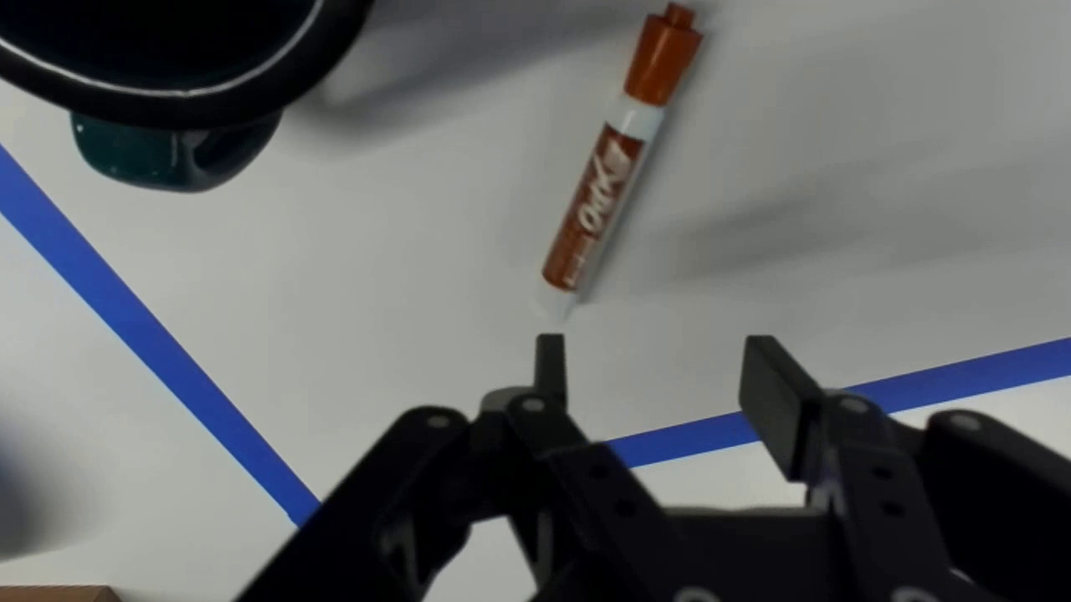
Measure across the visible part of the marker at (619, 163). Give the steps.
True size ≈ 1.7 cm
Opposite edges: (593, 151), (637, 171)
Size in pixels = sqrt((637 - 593)^2 + (171 - 151)^2) = 48 px
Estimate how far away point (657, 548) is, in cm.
7.8
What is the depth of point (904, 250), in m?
0.245
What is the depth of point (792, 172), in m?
0.228
